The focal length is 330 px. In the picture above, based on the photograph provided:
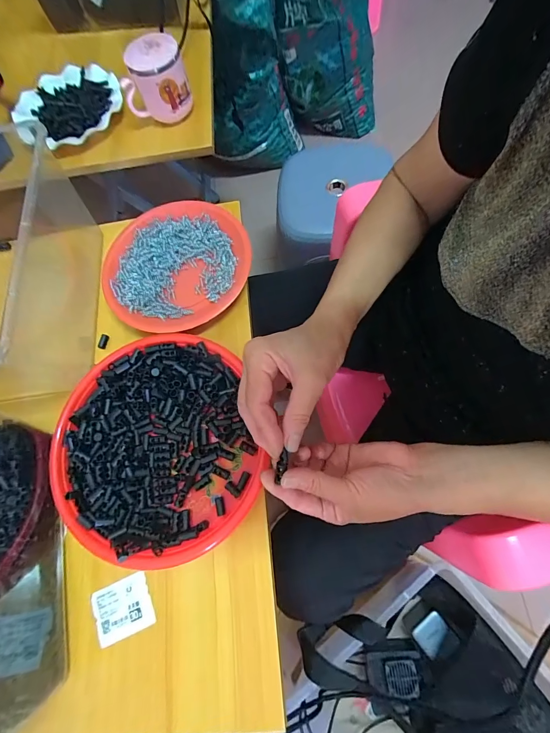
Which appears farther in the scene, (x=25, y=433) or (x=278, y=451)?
(x=25, y=433)

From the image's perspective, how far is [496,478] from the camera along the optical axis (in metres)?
0.276

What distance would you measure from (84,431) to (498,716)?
2.064ft

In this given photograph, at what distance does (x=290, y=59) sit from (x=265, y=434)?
115.5 cm

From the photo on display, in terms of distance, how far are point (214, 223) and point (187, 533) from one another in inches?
15.12

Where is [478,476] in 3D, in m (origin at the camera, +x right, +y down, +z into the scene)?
(0.167, 0.091, 0.273)

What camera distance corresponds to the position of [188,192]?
3.707 feet

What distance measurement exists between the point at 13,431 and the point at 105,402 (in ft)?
0.284

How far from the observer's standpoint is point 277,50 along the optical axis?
0.889 meters

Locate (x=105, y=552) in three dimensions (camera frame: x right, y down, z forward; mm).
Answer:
(-169, 186, 330)

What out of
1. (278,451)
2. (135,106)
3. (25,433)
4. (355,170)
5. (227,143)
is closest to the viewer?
(278,451)

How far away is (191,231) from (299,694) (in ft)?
2.000

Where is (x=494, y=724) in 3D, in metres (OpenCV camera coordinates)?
(0.281, 0.459, 0.424)

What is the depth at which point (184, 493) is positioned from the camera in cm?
35.5

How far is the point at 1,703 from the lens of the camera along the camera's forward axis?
0.275 metres

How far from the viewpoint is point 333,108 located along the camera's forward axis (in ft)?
3.555

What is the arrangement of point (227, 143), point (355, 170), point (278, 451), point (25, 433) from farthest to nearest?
point (355, 170)
point (227, 143)
point (25, 433)
point (278, 451)

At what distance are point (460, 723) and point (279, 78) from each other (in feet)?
4.684

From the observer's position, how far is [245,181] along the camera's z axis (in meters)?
1.177

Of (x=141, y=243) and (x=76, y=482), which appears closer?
(x=76, y=482)

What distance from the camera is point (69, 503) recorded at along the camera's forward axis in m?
0.348

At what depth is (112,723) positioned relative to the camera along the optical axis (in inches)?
11.94

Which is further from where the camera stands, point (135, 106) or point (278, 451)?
point (135, 106)
